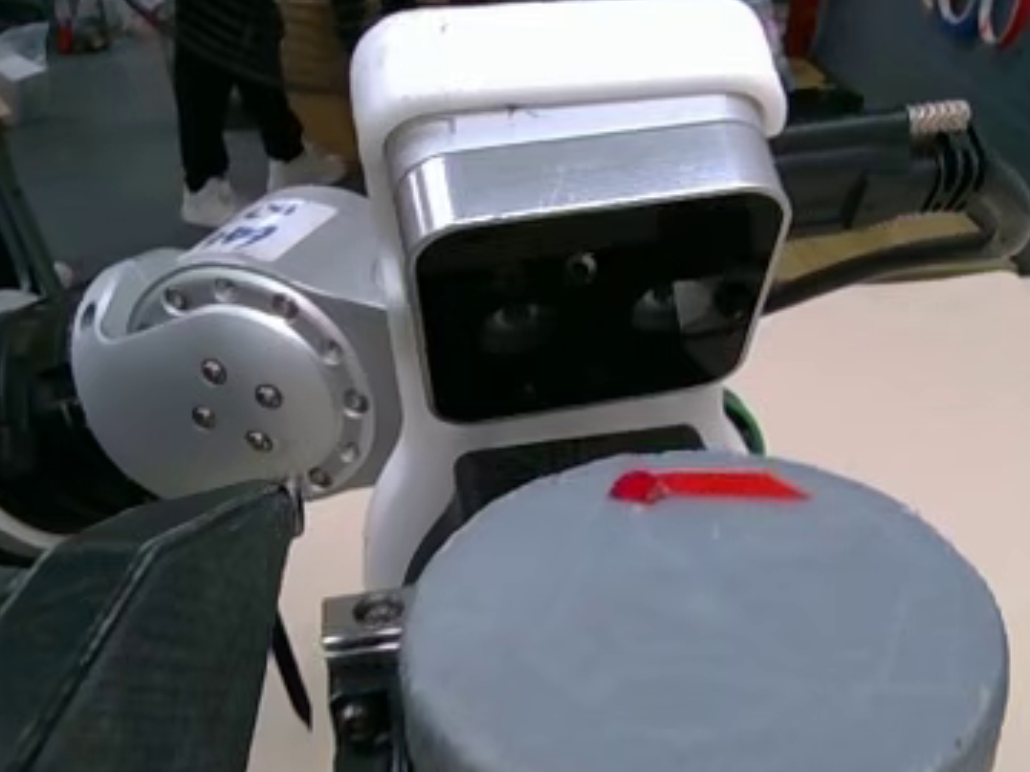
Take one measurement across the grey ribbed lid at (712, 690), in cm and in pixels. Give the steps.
Actual span ≈ 4.1 cm
Opposite edges: (405, 690), (1005, 690)
Apparent span = 1005 - 405 = 600 px
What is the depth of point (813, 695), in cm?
7.3
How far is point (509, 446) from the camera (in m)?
0.15
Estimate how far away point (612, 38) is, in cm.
11.9
